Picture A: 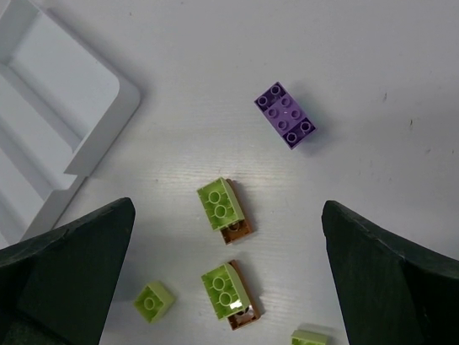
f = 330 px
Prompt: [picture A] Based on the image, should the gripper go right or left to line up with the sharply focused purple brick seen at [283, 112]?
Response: Right.

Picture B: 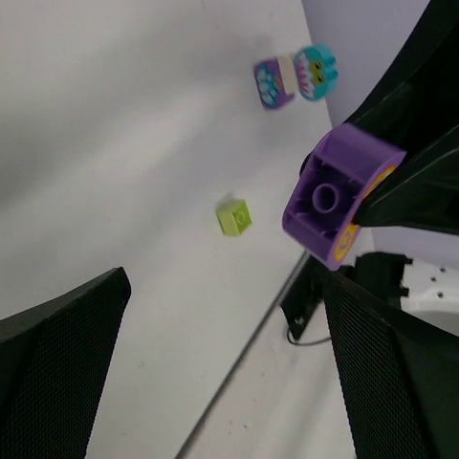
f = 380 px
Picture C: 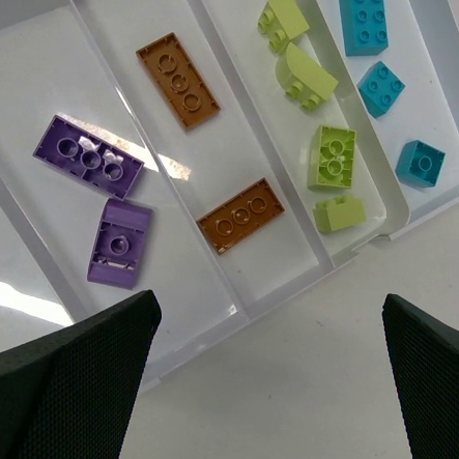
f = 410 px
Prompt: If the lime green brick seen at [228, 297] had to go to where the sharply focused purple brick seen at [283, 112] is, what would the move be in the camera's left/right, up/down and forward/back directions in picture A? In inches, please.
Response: Right: 2.1 inches, up: 7.2 inches, back: 0.4 inches.

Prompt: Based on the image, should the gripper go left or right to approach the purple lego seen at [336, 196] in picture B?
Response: Right.

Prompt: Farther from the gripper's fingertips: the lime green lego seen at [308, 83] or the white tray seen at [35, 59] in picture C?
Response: The white tray.

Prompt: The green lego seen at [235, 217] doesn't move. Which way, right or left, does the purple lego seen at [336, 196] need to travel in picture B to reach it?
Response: Left.

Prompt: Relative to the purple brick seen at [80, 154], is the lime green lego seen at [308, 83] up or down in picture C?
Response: Up.

